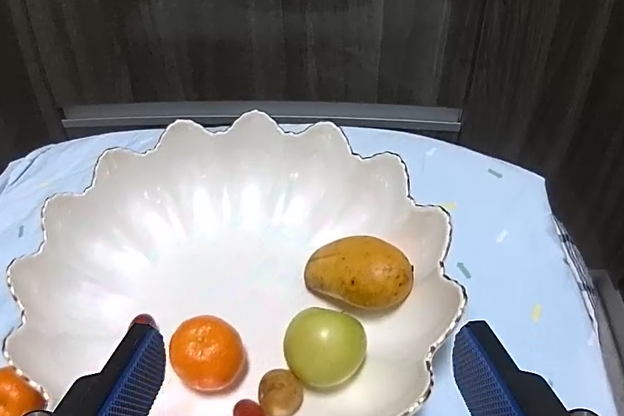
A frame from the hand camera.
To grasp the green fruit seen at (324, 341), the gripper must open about 5 cm.
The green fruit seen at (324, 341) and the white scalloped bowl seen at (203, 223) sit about 16 cm from each other.
